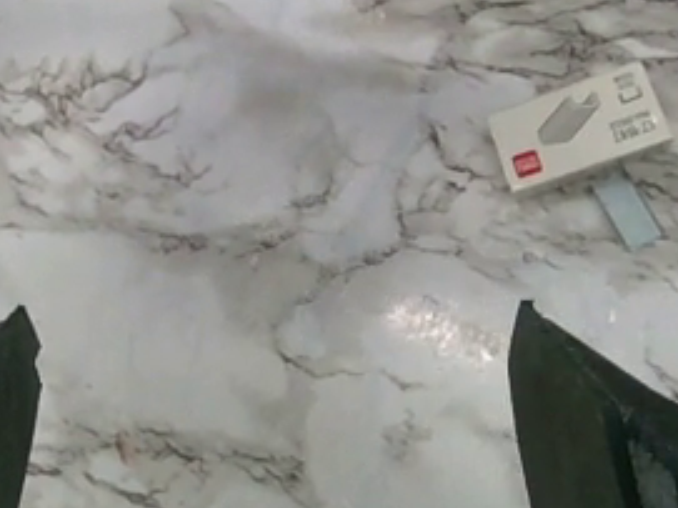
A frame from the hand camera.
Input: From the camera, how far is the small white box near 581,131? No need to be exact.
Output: Looks like 33 centimeters.
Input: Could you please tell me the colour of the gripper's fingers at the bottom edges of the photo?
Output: Very dark green or black
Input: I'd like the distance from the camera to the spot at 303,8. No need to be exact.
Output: Depth: 39 centimeters.
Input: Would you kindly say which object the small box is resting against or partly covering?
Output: The small box is partly covering a flat, light blue-grey strip.
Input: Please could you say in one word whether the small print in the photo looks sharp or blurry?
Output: Blurry
